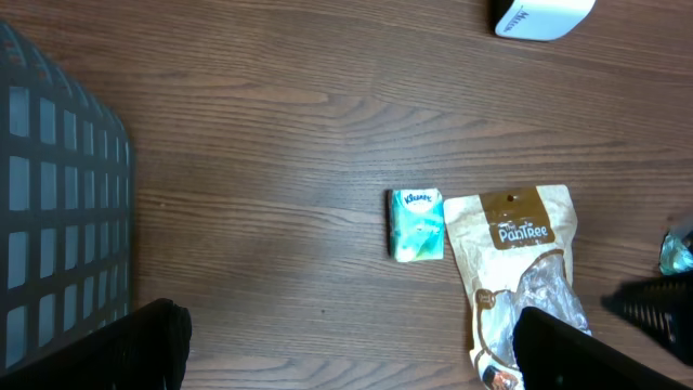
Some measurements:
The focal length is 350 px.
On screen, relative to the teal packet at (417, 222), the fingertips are lower.
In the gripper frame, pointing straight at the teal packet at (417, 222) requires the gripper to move down.
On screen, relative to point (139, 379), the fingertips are higher.
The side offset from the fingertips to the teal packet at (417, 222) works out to 6.9 centimeters right.
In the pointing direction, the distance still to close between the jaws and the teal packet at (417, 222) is 23.7 centimeters.
